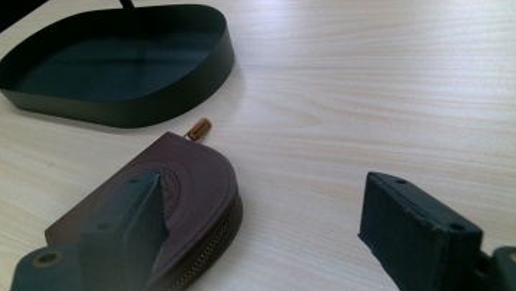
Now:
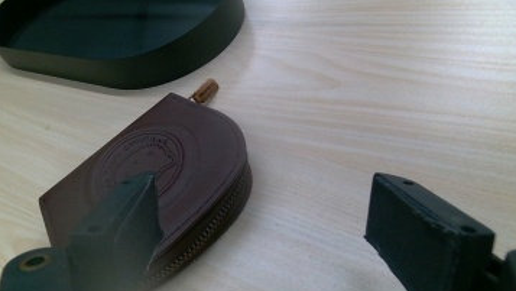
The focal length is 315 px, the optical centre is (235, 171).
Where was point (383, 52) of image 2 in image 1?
[358, 92]
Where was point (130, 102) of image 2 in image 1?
[130, 140]
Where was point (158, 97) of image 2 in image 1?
[156, 136]
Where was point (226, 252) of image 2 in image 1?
[219, 277]
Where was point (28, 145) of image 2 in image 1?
[32, 181]
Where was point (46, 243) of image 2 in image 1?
hidden
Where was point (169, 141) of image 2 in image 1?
[167, 175]
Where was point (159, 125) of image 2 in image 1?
[157, 161]
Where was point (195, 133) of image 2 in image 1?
[190, 168]
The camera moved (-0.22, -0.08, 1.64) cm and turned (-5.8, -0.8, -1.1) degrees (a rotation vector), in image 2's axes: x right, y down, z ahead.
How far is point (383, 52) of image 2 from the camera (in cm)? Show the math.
Same point in image 1: (358, 92)
Lens distortion: small
With the camera's turn undone = (358, 92) rotated by (5.8, 0.8, 1.1) degrees = (369, 59)
Parallax in x = 369 - 383 = -14 px
Pixels from centre = 369 - 235 = 134 px
Depth = (focal length * move right - pixels from centre * move ahead) / parallax = (315 * (-0.22) - 134 * 1.64) / (-14) = (-69.3 - 219.76) / (-14) = -289.06 / (-14) = 20.6 cm
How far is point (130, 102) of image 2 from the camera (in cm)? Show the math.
Same point in image 1: (130, 140)
Lens distortion: small
With the camera's turn undone = (130, 140) rotated by (5.8, 0.8, 1.1) degrees = (134, 106)
Parallax in x = 134 - 130 = 4 px, too small to triangulate
Depth by eye ~ 23.9 cm
